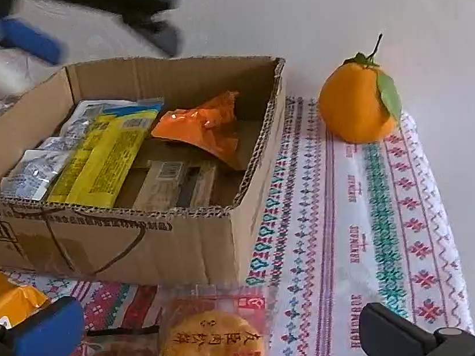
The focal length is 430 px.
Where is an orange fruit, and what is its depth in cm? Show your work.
Pixel: (360, 103)
Edge pixels: (342, 64), (374, 141)
Apparent span = √((374 − 342)² + (141 − 64)²) = 83 px
Real span ≈ 8.1 cm
Depth = focal length × real span ÷ apparent span = 430 × 8.1 ÷ 83 = 42.0 cm
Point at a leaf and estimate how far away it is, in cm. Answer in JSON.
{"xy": [388, 95], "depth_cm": 37.5}
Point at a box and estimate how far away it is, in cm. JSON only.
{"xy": [120, 244], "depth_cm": 24.8}
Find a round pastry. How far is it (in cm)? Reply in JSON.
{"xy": [219, 351], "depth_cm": 21.4}
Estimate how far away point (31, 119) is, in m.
0.409
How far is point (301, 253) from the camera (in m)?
0.298
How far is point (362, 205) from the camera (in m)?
0.336
